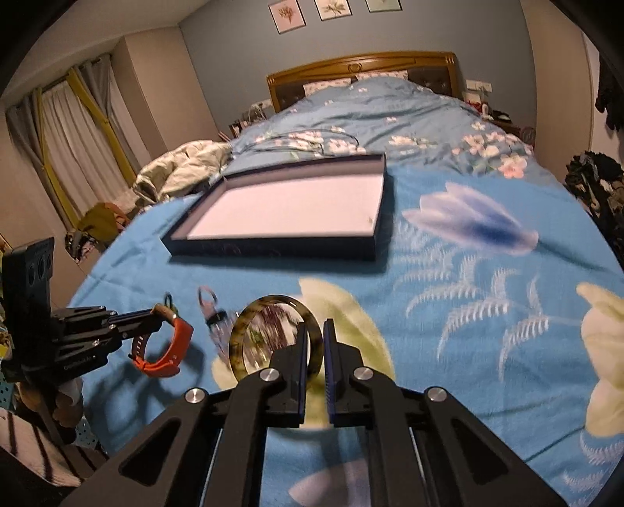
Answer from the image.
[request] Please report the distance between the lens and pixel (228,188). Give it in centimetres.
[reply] 42.1 centimetres.
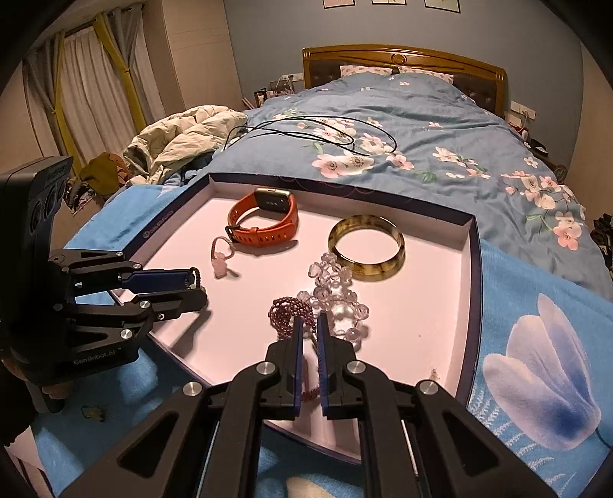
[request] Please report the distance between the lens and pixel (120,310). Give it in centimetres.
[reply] 10.2 centimetres.
